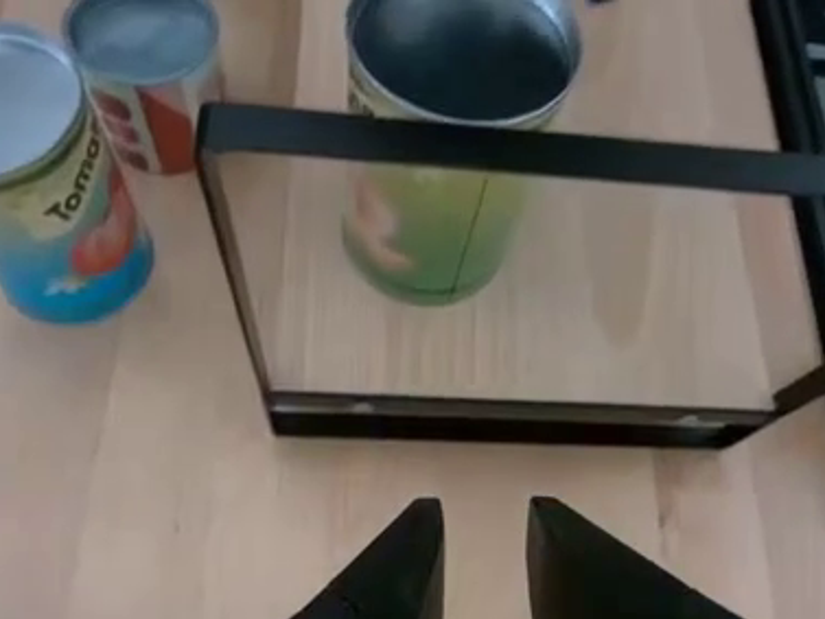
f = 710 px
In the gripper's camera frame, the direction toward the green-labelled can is up.
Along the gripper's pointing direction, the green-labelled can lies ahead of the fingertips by 122 mm.
